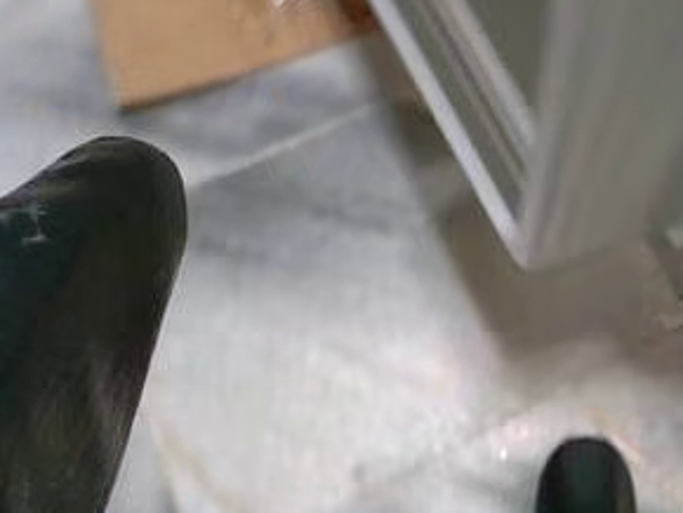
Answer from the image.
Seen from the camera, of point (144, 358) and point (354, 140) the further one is point (354, 140).
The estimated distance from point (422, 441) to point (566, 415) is 0.107m.
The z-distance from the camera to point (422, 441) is 0.721m.
